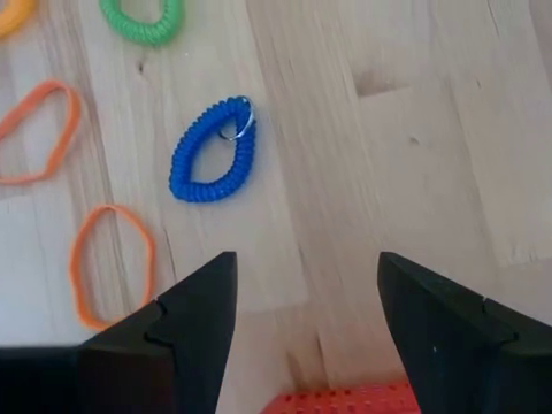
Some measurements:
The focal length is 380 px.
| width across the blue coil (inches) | 1.6 |
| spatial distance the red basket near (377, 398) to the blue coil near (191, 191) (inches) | 5.1 |
